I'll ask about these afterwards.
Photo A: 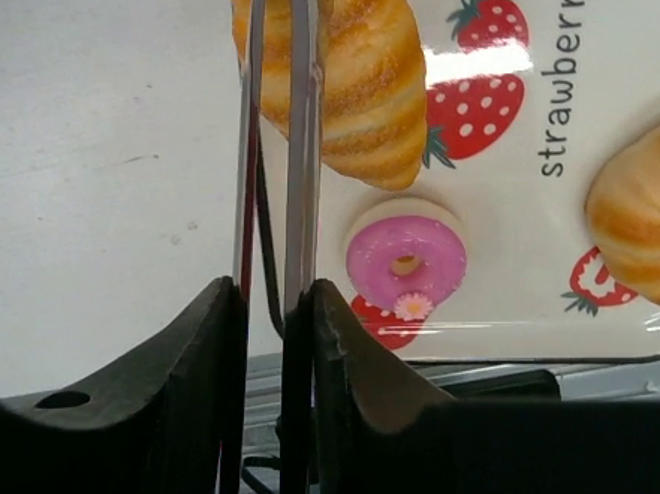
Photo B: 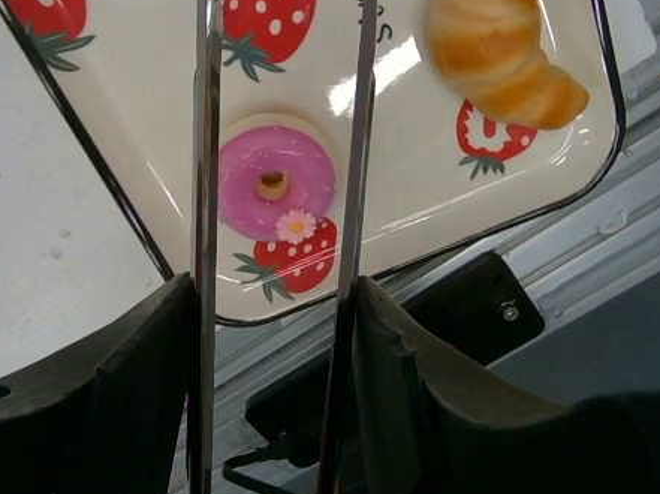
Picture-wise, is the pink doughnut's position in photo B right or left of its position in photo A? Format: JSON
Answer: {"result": "left"}
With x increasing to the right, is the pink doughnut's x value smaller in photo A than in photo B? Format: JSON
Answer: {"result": "no"}
